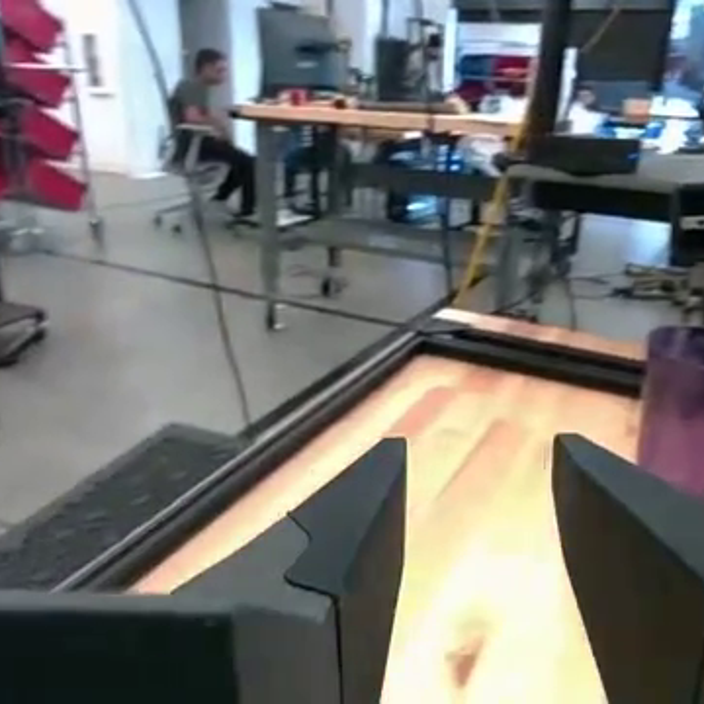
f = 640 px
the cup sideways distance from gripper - Right by 6.8 in.
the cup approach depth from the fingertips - 11.5 in.
